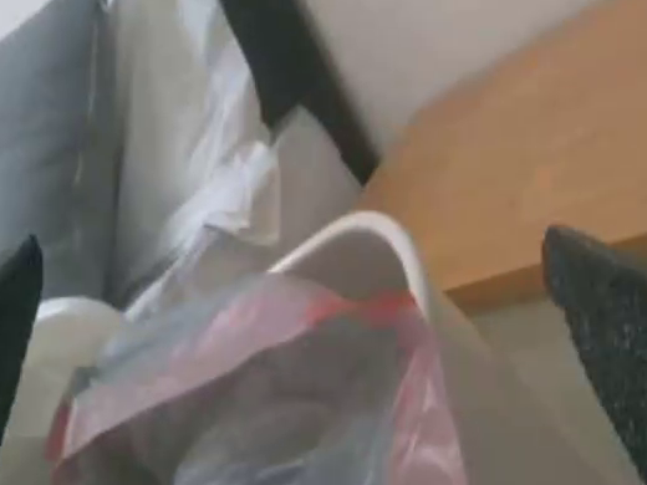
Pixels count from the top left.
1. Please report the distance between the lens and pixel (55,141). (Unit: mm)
Roughly 655 mm.
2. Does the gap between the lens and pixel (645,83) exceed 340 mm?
Yes.
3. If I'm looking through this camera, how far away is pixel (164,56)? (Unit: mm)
Roughly 715 mm.
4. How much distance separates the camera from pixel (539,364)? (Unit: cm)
Roughly 43.8 cm.
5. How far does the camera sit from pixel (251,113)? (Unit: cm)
Roughly 71.0 cm.
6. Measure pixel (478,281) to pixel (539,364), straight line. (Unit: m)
Roughly 0.065 m.
